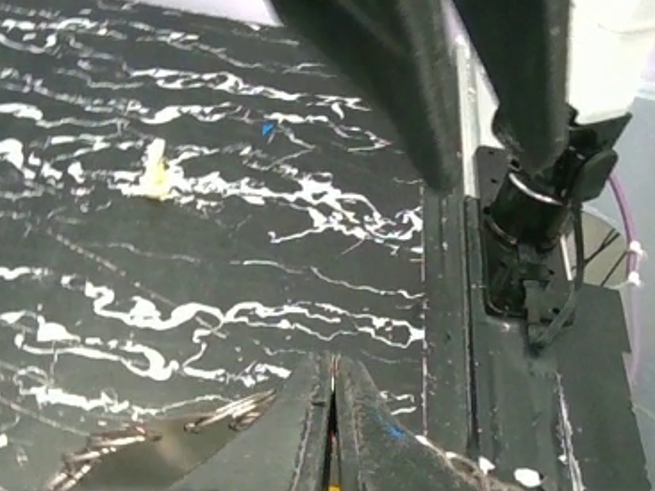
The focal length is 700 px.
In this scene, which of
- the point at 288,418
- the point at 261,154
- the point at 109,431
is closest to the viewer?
the point at 288,418

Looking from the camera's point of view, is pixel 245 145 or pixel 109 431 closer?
pixel 109 431

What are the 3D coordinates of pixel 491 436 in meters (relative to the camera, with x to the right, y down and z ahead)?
(0.111, 0.129, 0.464)

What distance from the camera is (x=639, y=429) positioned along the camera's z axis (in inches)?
18.93

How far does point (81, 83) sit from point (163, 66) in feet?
0.260

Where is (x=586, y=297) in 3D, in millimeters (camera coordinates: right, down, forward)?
(210, 42, 560)

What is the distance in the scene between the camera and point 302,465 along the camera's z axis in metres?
0.086

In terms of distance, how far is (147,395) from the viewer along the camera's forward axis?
44.2 cm

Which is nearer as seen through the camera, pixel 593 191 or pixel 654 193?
pixel 593 191

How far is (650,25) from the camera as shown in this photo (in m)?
0.430

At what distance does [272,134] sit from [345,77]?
44.3 cm

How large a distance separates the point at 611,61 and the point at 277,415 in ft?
1.350

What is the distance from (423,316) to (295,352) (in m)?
0.105

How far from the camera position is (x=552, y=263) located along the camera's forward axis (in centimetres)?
57.2

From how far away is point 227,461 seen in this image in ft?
0.283

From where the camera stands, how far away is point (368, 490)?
76 millimetres

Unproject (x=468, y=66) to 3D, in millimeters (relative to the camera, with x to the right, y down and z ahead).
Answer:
(154, -194, 771)

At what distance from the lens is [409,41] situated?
6.68 inches

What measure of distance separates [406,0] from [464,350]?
380mm

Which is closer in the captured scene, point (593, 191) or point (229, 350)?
point (229, 350)

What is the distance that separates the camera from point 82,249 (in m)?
0.515

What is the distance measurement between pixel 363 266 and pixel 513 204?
0.427 ft

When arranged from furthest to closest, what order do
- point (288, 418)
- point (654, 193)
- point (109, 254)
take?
point (654, 193) > point (109, 254) > point (288, 418)
